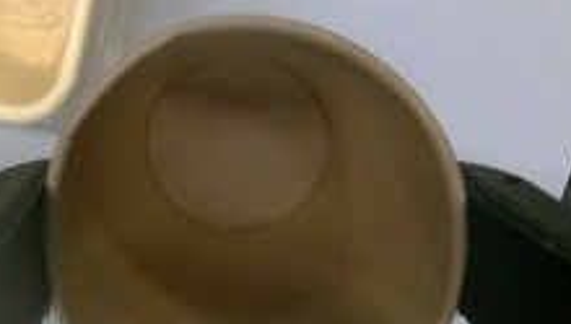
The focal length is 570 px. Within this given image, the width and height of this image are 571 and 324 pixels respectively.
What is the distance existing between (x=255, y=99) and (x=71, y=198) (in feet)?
0.251

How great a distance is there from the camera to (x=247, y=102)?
15.6cm

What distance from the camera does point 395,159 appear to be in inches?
3.96

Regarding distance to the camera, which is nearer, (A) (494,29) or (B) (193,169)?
(B) (193,169)

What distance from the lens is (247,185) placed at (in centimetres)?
16.2

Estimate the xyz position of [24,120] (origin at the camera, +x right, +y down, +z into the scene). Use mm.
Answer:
(-115, -18, 235)

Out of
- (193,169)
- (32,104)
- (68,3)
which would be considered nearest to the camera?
(193,169)

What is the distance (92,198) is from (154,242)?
3.3cm

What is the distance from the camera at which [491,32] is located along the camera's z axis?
401 mm

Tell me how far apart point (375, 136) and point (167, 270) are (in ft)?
0.174

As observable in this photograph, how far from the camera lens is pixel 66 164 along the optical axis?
8.3 centimetres

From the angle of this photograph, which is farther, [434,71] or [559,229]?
[434,71]

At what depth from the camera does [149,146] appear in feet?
0.517

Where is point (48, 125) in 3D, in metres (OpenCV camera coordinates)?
(-0.165, -0.025, 0.373)

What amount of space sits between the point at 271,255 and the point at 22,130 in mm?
293

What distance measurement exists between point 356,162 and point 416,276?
0.132 ft

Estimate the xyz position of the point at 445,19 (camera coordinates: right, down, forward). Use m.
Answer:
(0.104, -0.095, 0.395)

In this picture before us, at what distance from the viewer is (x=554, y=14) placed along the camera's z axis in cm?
40.5

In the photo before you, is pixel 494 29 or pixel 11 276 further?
pixel 494 29

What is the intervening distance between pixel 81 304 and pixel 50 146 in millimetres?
323

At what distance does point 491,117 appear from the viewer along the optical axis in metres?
0.415

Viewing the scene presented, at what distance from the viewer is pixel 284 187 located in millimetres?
163

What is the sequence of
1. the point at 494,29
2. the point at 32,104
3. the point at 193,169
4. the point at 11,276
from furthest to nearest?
the point at 494,29
the point at 32,104
the point at 193,169
the point at 11,276
